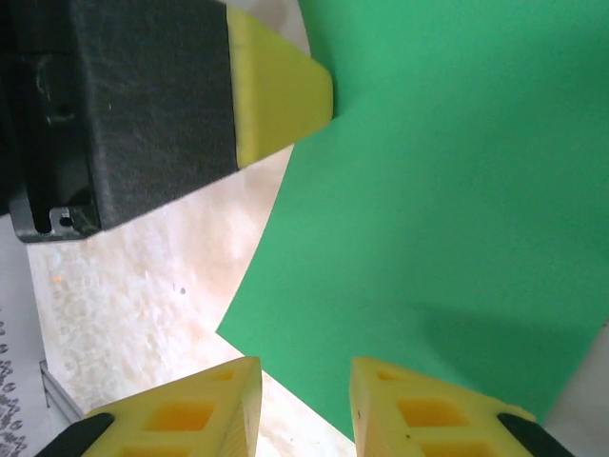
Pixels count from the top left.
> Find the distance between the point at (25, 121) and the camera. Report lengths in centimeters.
7.2
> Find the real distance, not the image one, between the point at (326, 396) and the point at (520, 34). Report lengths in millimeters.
120
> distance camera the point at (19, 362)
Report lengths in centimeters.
52.4
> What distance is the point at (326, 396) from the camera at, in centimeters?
13.3
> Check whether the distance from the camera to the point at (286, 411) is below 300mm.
yes
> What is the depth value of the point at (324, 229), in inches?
4.8
